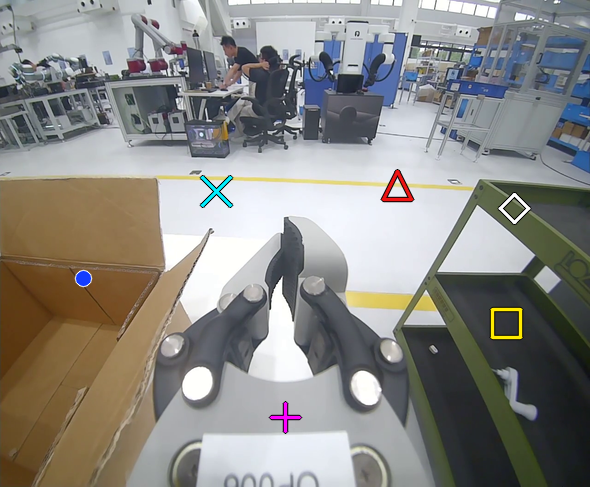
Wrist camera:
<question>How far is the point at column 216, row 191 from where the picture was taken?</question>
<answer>Roughly 213.9 cm.</answer>
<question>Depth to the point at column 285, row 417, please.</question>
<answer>It's about 5.3 cm away.</answer>
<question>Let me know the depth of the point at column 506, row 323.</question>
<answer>Its depth is about 58.6 cm.</answer>
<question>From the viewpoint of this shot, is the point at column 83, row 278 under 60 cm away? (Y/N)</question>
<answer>Y</answer>
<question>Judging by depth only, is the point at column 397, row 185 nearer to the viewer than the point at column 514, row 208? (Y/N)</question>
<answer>N</answer>
